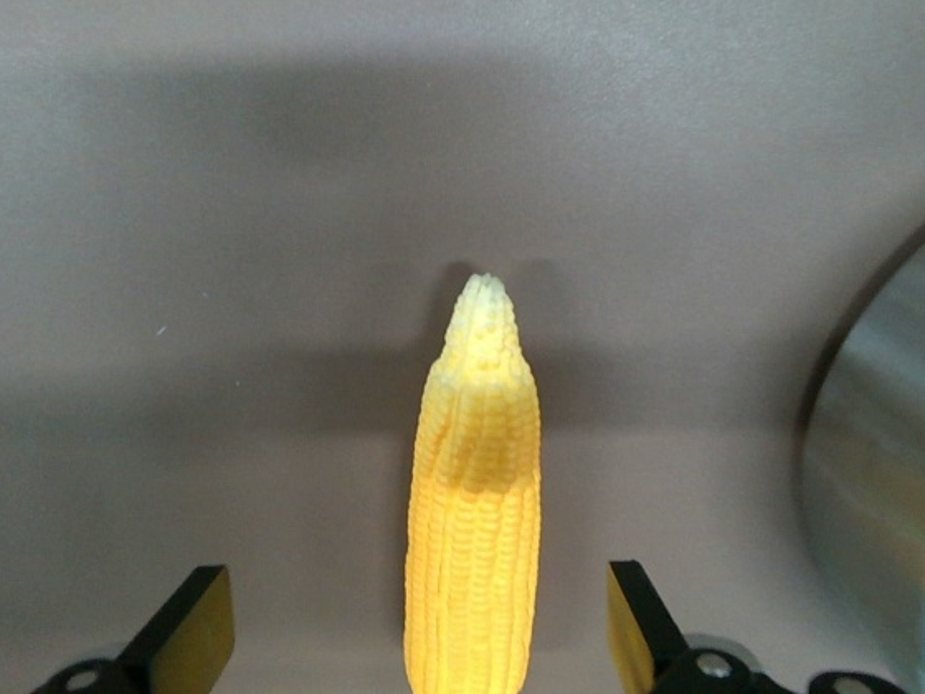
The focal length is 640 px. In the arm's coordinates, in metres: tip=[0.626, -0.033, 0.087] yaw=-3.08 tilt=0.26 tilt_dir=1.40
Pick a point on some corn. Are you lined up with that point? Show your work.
Corn: at (474, 536)
Going straight down, the gripper lands at: (436, 475)
Error right in the image ≈ 0.013 m
Error up in the image ≈ -0.022 m
Image right, in the arm's axes = (cos(yaw), sin(yaw)) = (cos(-3.08), sin(-3.08)) = (-0.998, -0.062)
Image up, in the arm's axes = (-sin(yaw), cos(yaw)) = (0.062, -0.998)
Move = error right × image right + error up × image up = 0.013 × (-0.998, -0.062) + (-0.022) × (0.062, -0.998) = (-0.014, 0.021) m
Goal = tip + move = (0.626, -0.033) + (-0.014, 0.021) = (0.612, -0.012) m
Distance to move = √((-0.014)² + 0.021²) = 0.025 m
Lined up (within 0.02 m)? 0.025 ≥ 0.02, so no
